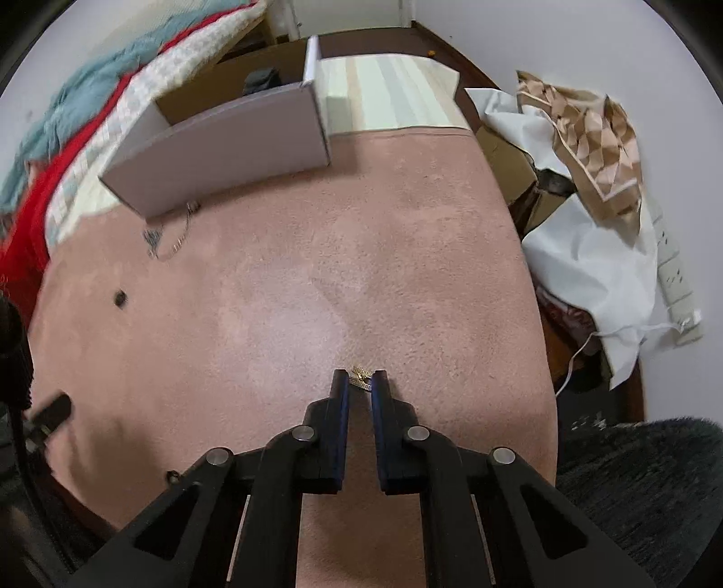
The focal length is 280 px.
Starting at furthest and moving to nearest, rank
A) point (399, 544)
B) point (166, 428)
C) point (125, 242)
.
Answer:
point (125, 242) > point (166, 428) > point (399, 544)

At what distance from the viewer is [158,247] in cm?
17.2

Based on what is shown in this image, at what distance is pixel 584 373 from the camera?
47.5 centimetres

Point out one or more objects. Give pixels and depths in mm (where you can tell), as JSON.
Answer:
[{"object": "chain", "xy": [152, 239]}, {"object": "pink cloth", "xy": [316, 253], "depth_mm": 155}, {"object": "box", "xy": [226, 140], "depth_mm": 139}, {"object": "power strip", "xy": [678, 281]}, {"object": "patterned scarf", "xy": [592, 140]}, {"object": "small gold ring", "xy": [360, 376]}]

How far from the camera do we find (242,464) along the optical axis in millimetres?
67

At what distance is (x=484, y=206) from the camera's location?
0.514ft

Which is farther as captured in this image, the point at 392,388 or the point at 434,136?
the point at 434,136

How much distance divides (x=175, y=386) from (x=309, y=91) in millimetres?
187

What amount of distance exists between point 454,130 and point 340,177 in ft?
0.349

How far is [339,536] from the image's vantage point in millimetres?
105

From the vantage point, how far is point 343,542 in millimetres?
103

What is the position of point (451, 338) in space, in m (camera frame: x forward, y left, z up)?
(0.134, -0.046, -0.015)

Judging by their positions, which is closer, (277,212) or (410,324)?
(410,324)

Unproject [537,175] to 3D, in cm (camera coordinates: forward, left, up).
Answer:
(45.6, -37.8, 28.1)

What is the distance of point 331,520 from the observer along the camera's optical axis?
108 mm

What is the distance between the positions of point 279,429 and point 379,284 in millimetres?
91

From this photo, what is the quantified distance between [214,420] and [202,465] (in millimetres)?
79

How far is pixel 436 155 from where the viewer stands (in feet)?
0.571
